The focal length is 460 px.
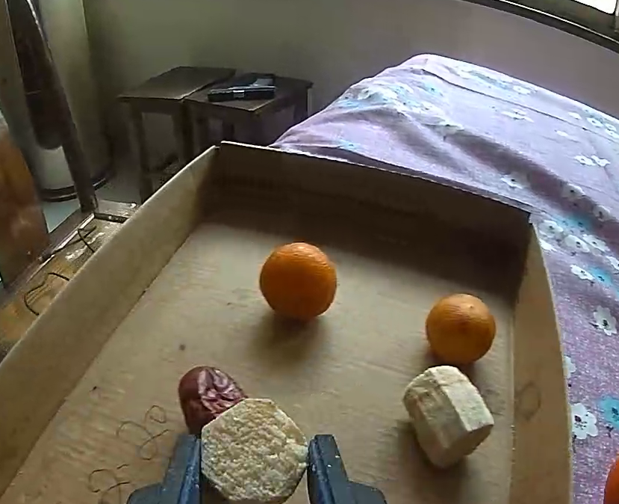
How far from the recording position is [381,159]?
1.240 ft

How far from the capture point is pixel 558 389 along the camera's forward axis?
0.162 metres

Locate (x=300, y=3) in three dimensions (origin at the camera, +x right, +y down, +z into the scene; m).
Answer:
(-0.007, -0.832, 1.373)

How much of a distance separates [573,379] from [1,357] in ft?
2.124

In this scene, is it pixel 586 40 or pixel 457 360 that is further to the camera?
pixel 586 40

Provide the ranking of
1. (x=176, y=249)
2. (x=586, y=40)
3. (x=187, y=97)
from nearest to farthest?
(x=176, y=249) < (x=586, y=40) < (x=187, y=97)

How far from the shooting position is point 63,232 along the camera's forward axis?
74.0 cm

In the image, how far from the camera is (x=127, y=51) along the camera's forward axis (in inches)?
66.42

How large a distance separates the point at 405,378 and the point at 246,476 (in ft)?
0.369

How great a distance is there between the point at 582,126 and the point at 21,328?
870mm

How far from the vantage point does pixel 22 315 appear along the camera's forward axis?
1.885 ft

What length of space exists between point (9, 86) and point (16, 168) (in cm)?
124.0

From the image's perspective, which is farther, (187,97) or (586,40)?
(187,97)

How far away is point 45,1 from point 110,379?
172.9 cm

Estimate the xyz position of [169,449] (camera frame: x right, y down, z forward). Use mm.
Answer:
(-54, 76, 160)

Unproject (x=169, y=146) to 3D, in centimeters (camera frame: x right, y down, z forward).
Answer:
(-48.8, -38.7, 156.1)

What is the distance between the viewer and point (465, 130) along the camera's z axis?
441 millimetres

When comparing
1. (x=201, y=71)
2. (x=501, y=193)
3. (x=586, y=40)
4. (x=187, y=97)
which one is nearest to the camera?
(x=501, y=193)

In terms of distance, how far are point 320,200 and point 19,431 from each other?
0.214m

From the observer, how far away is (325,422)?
17.7 centimetres

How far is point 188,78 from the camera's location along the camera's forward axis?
5.035 feet

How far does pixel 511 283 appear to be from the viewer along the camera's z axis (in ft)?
0.846

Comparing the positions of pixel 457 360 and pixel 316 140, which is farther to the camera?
pixel 316 140
